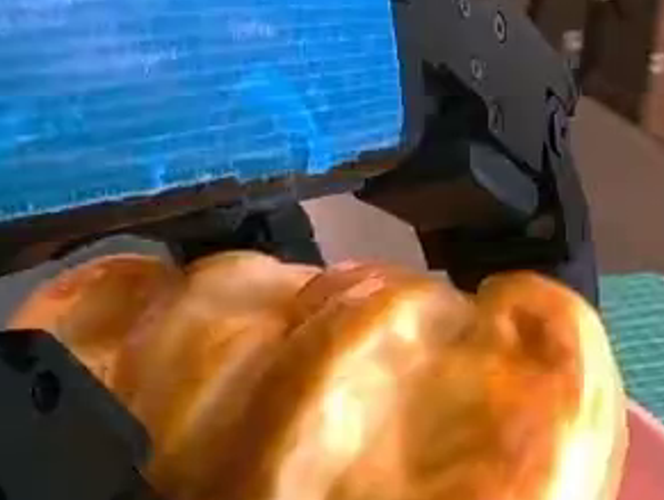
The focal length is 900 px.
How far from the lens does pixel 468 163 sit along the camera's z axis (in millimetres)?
116

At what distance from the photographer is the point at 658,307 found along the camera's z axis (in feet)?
1.530

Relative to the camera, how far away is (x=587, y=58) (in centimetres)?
294.4

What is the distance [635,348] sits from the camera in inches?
16.93
